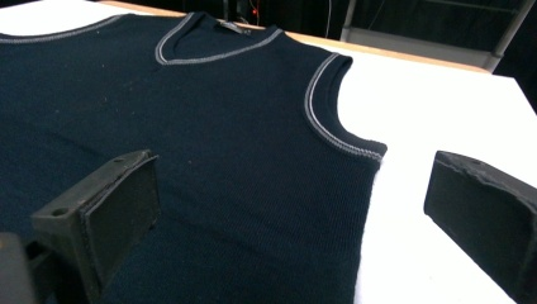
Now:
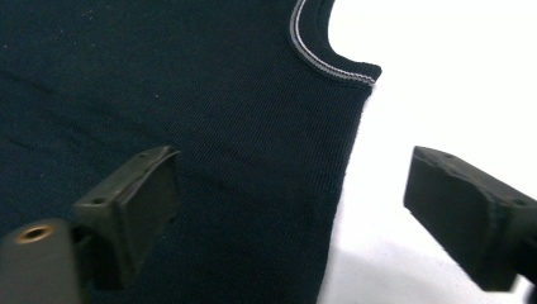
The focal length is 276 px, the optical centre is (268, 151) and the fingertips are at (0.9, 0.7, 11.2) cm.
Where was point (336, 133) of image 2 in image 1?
[351, 204]
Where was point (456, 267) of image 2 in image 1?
out of view
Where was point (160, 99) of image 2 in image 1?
[192, 165]
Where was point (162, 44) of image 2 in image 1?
[193, 115]
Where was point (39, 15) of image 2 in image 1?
[87, 85]
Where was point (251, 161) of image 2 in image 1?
[276, 227]
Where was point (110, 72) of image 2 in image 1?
[148, 138]
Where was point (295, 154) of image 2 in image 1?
[316, 222]
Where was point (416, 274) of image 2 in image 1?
out of view
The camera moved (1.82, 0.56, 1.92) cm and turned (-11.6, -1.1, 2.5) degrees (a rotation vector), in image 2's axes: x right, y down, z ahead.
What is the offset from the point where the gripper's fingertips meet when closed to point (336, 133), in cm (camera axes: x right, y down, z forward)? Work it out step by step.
Same point in image 1: (351, 204)
Lens distortion: small
Without the rotation = (351, 204) rotated by (11.6, 1.1, -2.5) degrees = (356, 144)
Shift in x = 356 − 336 = 20 px
Pixels from centre = 356 − 268 = 88 px
Depth = (focal length × move right − pixels from centre × move ahead) / shift = (276 × 1.82 − 88 × 1.92) / 20 = (502.32 − 168.96) / 20 = 333.36 / 20 = 16.7 cm
Right of the camera = (x − centre x) × depth / focal length = (336 − 268) × 16.7 / 276 = 4.1 cm
Down from the camera = (y − centre y) × depth / focal length = (133 − 151) × 16.7 / 276 = -1.1 cm
Offset = (right, down, depth) − fingertips = (4.1, -1.1, 16.7) − (0.9, 0.7, 11.2) = (3.2, -1.8, 5.5) cm
Between the fingers? no
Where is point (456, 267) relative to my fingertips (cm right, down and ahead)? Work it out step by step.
Same point in image 1: out of view, so can't triangulate
Depth by eye ≈ 12.1 cm
Right of the camera ≈ 8.4 cm
Down from the camera ≈ 5.2 cm
Offset = (right, down, depth) − fingertips = (8.4, 5.2, 12.1) − (0.9, 0.7, 11.2) = (7.5, 4.5, 0.9) cm
Between the fingers? no
